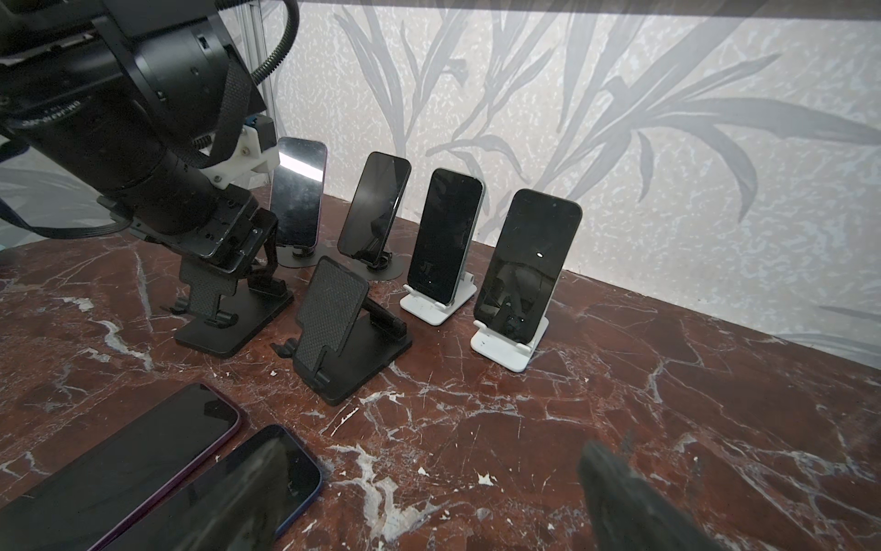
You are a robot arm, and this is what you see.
Seen from the wrist camera, if a straight sideways move brings the gripper against the blue-edged phone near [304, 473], which side of the blue-edged phone, right or left, stays untouched? left
Which side, left or right, should the arm veer to deliberately nudge the blue-edged phone? left
